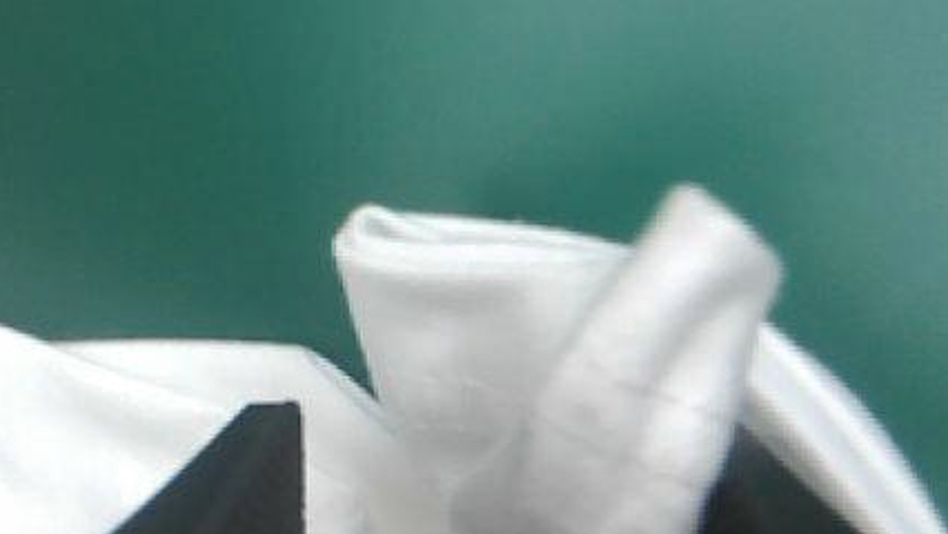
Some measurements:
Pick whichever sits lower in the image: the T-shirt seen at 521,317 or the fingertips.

the fingertips

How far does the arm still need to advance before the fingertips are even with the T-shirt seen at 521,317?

0.6 in

